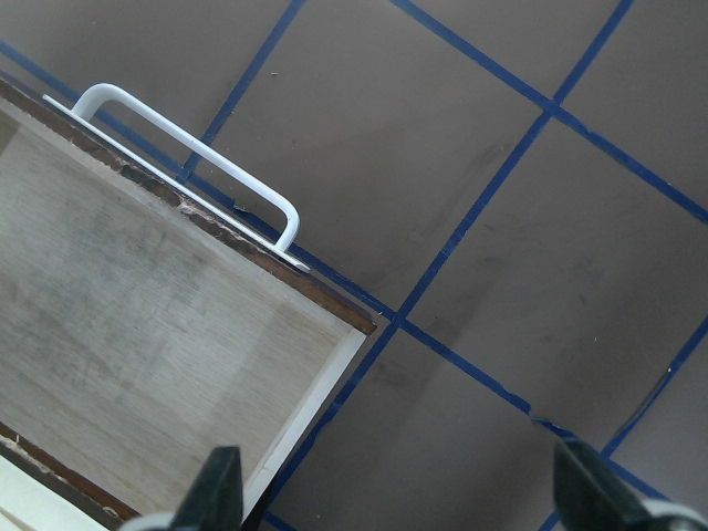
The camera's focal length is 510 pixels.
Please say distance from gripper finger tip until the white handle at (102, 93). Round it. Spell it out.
Thirty centimetres.
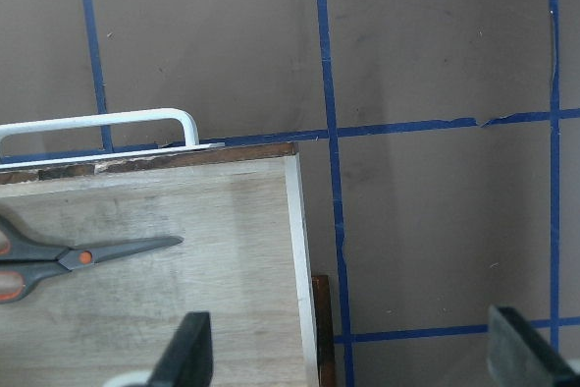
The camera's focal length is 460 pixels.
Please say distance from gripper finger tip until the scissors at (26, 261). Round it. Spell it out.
Thirty-four centimetres.
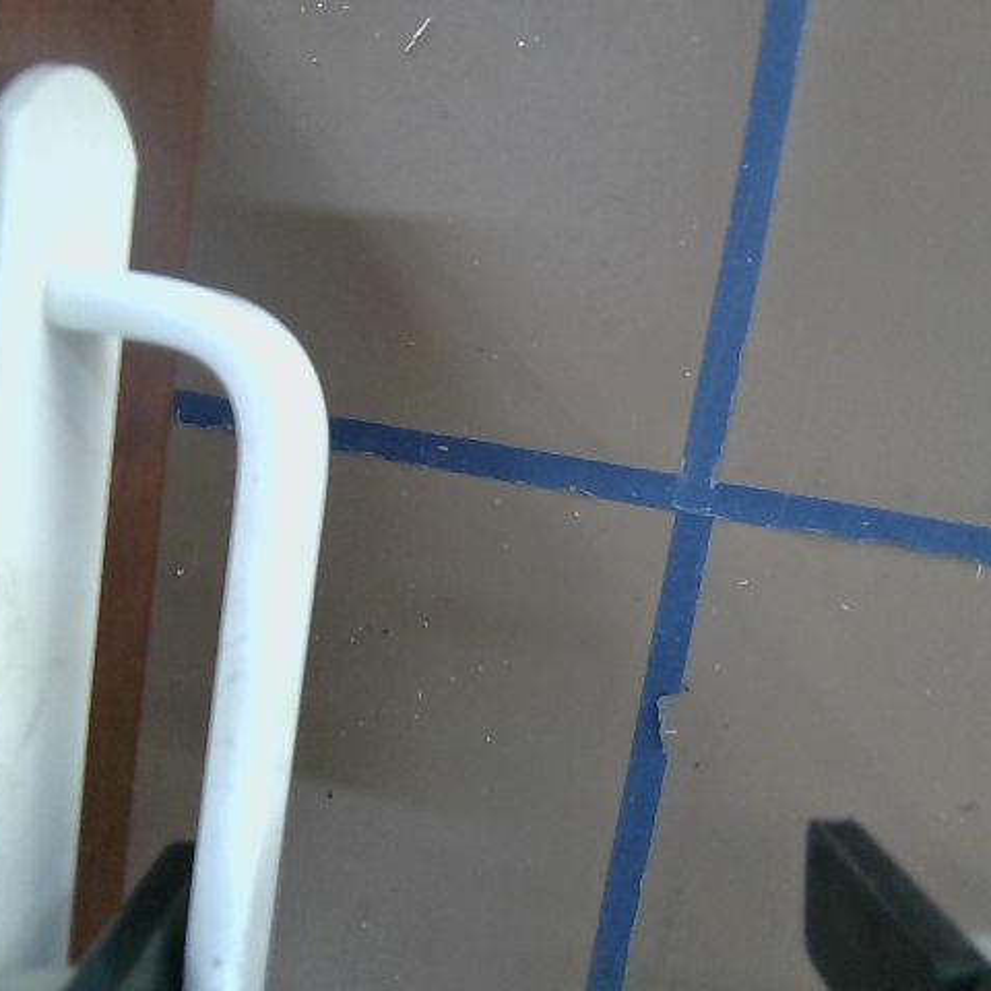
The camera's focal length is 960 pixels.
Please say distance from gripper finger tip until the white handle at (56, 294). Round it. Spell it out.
Eleven centimetres.
